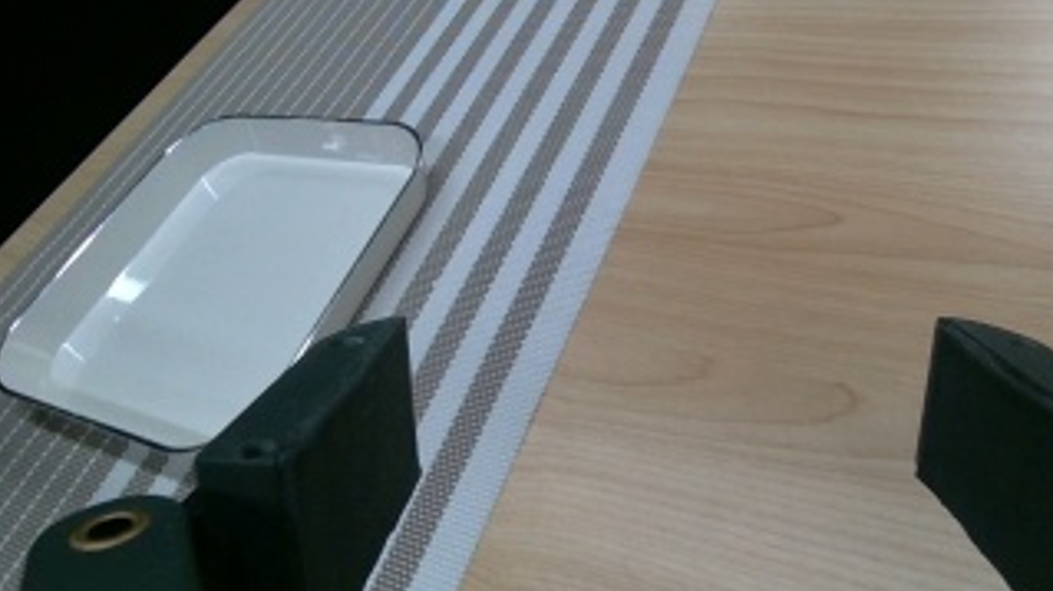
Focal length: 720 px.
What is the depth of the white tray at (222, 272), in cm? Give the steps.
True size ≈ 15.7 cm
Edge pixels: (90, 419), (362, 122)
Apparent size = sqrt((362 - 90)^2 + (419 - 122)^2) = 403 px
Distance from the camera = focal length * true size / apparent size = 720 * 15.7 / 403 = 28.0 cm
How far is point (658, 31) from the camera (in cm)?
31.3
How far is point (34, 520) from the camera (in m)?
0.250
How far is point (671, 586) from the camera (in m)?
0.180
